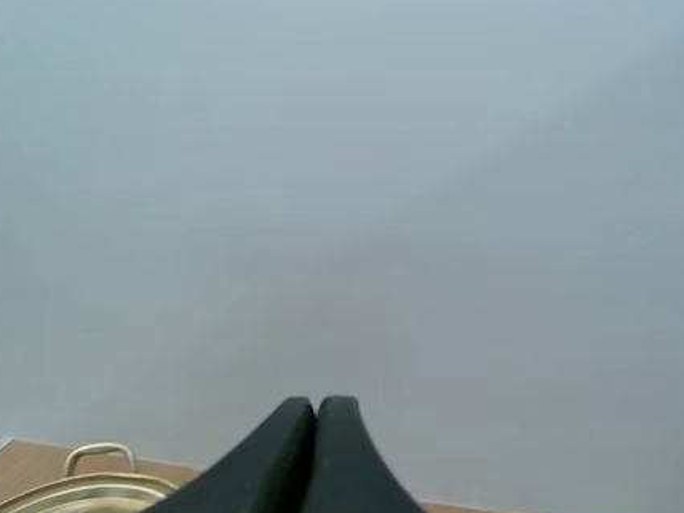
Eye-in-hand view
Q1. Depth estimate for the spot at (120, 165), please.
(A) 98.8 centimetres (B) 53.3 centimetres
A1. (B) 53.3 centimetres

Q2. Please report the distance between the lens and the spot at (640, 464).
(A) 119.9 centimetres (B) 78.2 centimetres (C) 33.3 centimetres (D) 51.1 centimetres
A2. (D) 51.1 centimetres

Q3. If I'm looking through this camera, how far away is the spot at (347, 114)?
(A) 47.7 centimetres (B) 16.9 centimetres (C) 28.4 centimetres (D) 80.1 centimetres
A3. (A) 47.7 centimetres

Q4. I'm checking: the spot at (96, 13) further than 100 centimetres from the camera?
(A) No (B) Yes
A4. (A) No

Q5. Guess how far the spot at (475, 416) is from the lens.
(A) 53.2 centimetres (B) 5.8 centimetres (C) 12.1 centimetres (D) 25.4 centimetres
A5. (A) 53.2 centimetres

